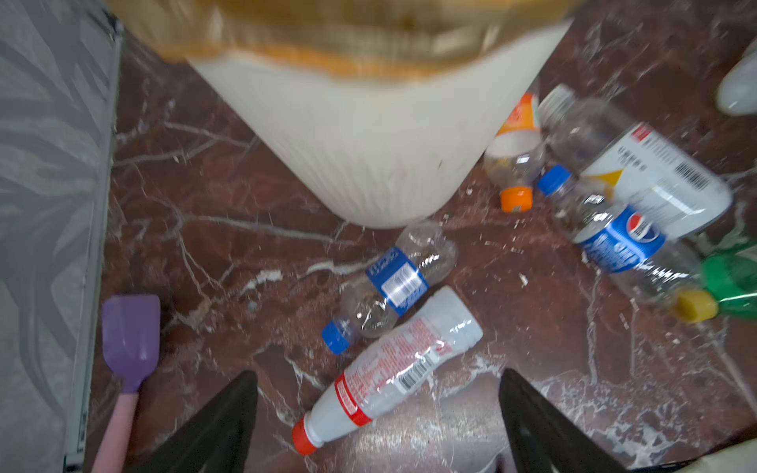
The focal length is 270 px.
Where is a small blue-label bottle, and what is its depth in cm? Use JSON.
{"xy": [393, 282], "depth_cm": 25.3}
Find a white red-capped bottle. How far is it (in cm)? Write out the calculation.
Pixel: (393, 364)
Opposite edges: (295, 447), (468, 308)
Apparent size = √((468 - 295)² + (447 - 308)²) = 222 px
Real size ≈ 20.4 cm
Depth = focal length · real size / apparent size = 270 · 20.4 / 222 = 24.8 cm
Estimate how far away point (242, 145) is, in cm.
36.8
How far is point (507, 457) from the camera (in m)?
0.263
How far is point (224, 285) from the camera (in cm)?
32.4
